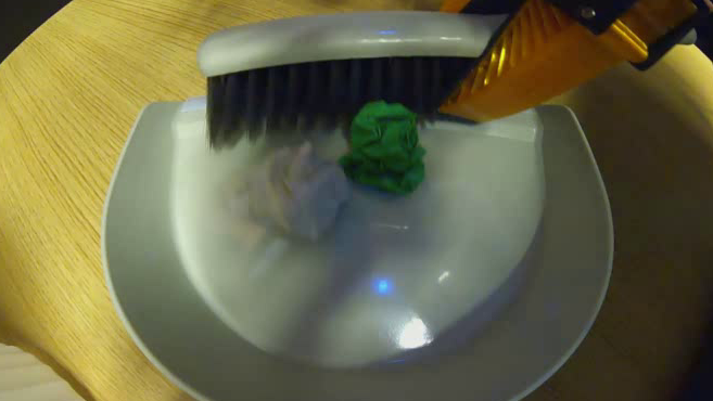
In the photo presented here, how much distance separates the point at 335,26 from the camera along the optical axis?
0.12 metres

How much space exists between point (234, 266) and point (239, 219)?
0.95 inches

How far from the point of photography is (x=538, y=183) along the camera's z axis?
0.517 ft

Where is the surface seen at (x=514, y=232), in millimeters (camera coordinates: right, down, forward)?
(75, 15, 152)

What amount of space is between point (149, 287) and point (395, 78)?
140 millimetres

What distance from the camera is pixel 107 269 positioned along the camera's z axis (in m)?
0.10

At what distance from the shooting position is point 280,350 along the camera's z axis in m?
0.14

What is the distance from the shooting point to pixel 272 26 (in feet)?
0.39

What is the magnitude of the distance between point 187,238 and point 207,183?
0.102 ft

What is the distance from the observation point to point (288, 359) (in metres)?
0.13

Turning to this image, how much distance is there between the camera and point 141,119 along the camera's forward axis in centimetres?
14.0

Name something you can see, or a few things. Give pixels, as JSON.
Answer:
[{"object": "dustpan", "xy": [575, 254]}]

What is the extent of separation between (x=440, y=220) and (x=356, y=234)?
39 mm

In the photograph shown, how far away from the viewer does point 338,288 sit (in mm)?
144

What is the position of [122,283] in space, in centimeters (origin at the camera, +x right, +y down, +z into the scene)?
(-9.0, 3.3, 10.7)
